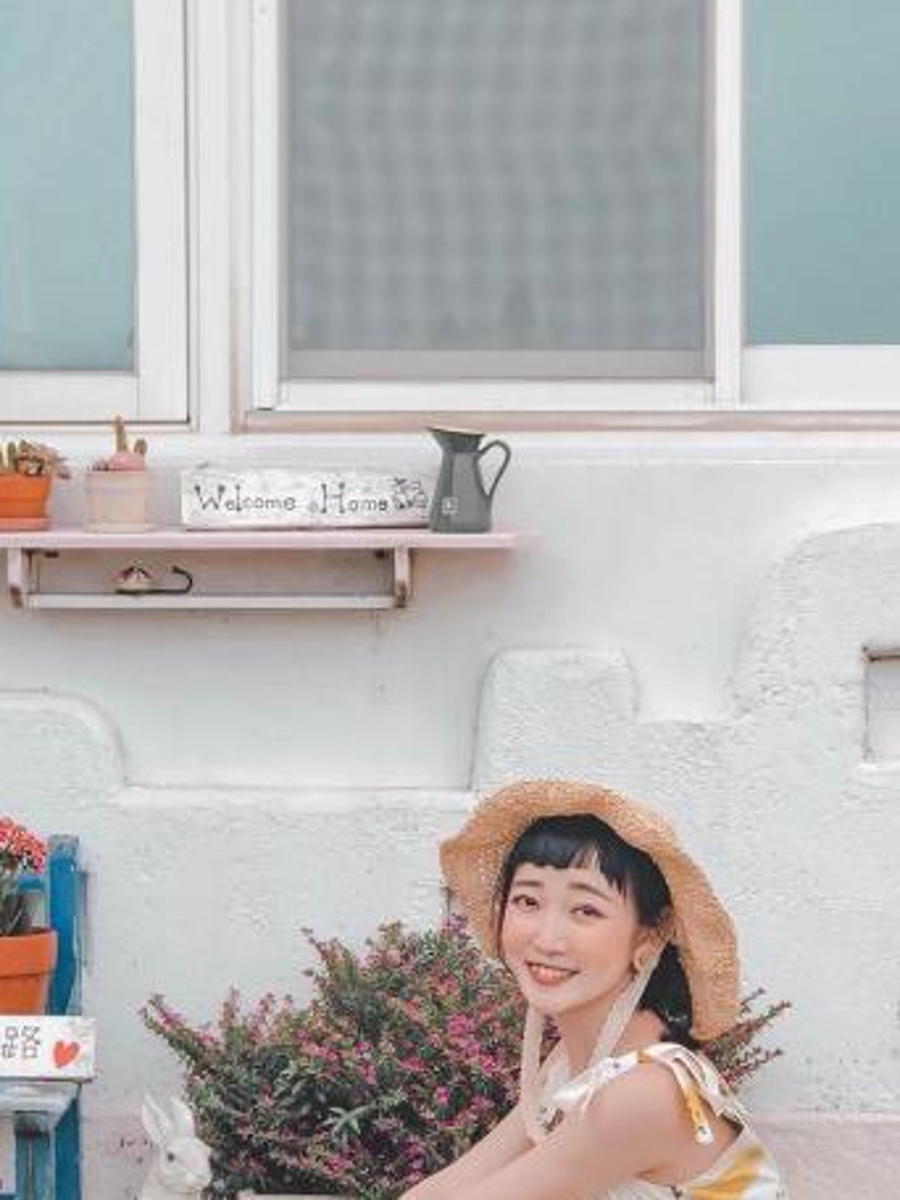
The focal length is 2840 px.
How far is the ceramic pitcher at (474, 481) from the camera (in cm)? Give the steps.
Opposite edges: (470, 430), (470, 534)
Real span ≈ 20.0 cm
Span in the image = 534 − 430 = 104 px
Depth = focal length × real span ÷ span in the image = 2840 × 20.0 ÷ 104 = 546.2 cm
